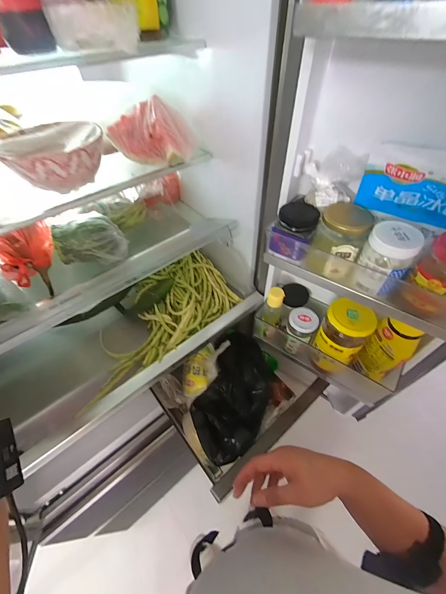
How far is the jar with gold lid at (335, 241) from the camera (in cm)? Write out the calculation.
Endpoints: (354, 204), (319, 274)
Actual size ≈ 11.6 cm
Size in the image = √((354 - 319)² + (274 - 204)²) = 78 px
Focal length ≈ 250 px
Depth = focal length × actual size / size in the image = 250 × 11.6 / 78 = 37.2 cm
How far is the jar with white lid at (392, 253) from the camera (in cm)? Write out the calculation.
Endpoints: (405, 222), (370, 294)
Actual size ≈ 10.6 cm
Size in the image = √((405 - 370)² + (294 - 222)²) = 80 px
Depth = focal length × actual size / size in the image = 250 × 10.6 / 80 = 33.1 cm
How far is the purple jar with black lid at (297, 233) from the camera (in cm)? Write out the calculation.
Endpoints: (303, 198), (279, 257)
Actual size ≈ 10.0 cm
Size in the image = √((303 - 279)² + (257 - 198)²) = 64 px
Depth = focal length × actual size / size in the image = 250 × 10.0 / 64 = 39.1 cm
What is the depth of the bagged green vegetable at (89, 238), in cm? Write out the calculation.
Endpoints: (52, 240), (128, 241)
Actual size ≈ 16.4 cm
Size in the image = √((128 - 52)² + (241 - 240)²) = 76 px
Depth = focal length × actual size / size in the image = 250 × 16.4 / 76 = 53.9 cm
